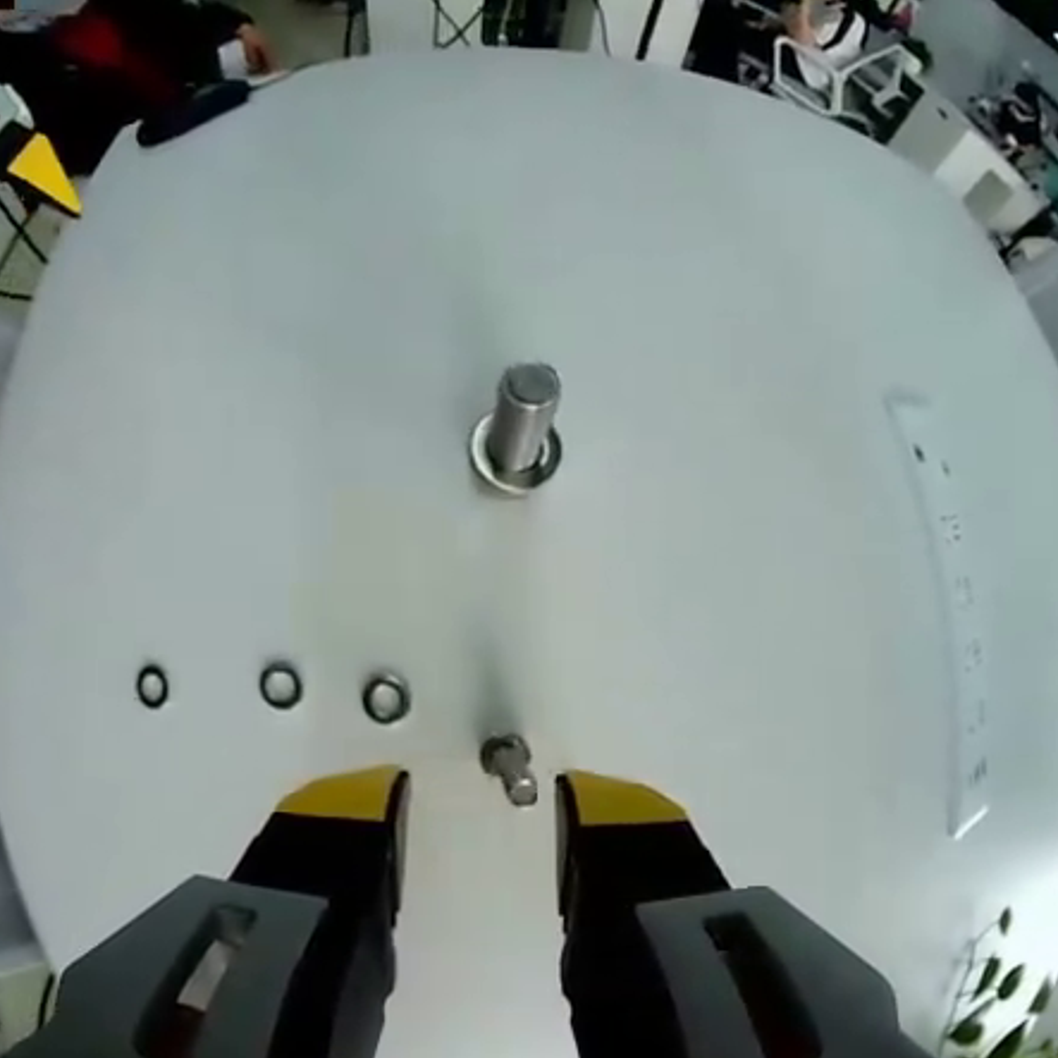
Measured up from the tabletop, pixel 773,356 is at 0 in.
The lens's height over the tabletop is 8 in.
